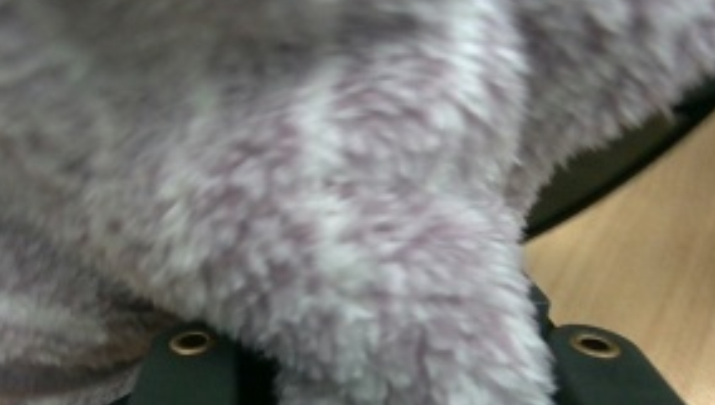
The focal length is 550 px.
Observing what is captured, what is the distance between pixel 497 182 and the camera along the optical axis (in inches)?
2.89

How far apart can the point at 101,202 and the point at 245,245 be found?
24 millimetres

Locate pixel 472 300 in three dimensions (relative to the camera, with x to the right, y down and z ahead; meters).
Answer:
(0.013, 0.011, 0.063)

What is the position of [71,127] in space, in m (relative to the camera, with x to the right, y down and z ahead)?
(-0.039, -0.010, 0.071)

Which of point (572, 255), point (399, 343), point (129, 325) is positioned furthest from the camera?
point (572, 255)

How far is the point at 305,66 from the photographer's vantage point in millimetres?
71

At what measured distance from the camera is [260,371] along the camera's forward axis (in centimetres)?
7.4

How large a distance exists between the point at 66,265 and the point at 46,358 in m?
0.02

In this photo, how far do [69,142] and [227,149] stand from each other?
23 millimetres

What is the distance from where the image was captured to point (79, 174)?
7.3 cm

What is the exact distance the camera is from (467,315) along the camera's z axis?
62 millimetres

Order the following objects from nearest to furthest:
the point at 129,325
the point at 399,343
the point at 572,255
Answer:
1. the point at 399,343
2. the point at 129,325
3. the point at 572,255

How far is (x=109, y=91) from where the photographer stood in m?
0.07

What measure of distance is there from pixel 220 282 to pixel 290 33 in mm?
33

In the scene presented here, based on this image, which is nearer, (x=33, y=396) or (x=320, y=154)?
(x=320, y=154)

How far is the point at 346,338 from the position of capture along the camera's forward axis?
0.06 m

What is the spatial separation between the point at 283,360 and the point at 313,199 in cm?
2.2

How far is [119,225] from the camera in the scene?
7.4 cm

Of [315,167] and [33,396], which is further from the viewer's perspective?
[33,396]

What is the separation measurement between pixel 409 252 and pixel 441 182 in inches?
0.42

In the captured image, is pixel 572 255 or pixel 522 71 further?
pixel 572 255

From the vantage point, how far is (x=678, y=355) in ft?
0.44

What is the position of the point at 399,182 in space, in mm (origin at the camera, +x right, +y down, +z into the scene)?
(5, -2, 67)
